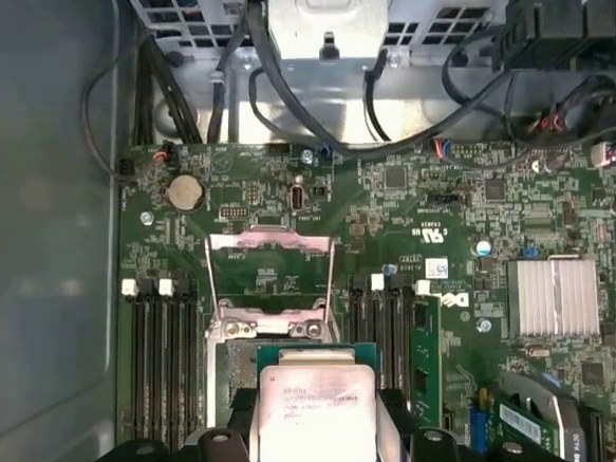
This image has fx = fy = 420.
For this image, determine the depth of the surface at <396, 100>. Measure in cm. Approximately 26.6 cm.
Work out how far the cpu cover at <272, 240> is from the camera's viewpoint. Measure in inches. Approximately 9.5 in.
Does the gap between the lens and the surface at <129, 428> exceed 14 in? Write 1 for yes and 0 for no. 0
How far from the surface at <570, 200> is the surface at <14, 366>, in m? Approximately 0.290 m.
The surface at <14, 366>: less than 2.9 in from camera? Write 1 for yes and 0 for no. 0
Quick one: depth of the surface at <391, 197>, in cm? Approximately 24.7 cm.
